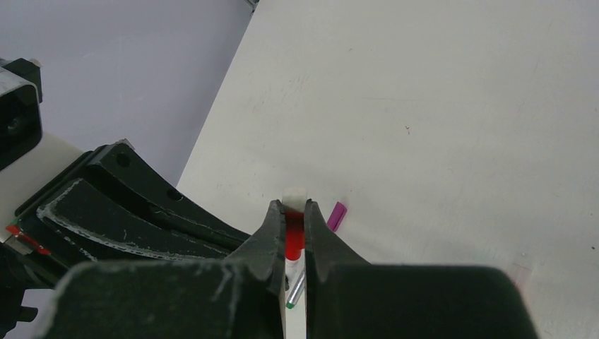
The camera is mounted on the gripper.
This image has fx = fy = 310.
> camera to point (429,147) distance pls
Roughly 12.7 inches
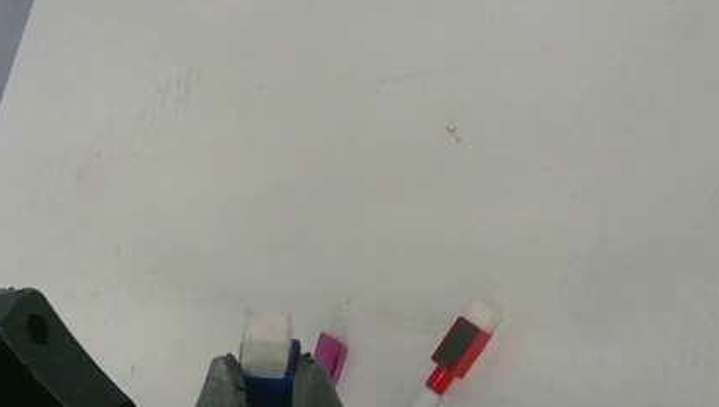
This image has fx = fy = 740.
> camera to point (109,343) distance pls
Roughly 17.9 inches
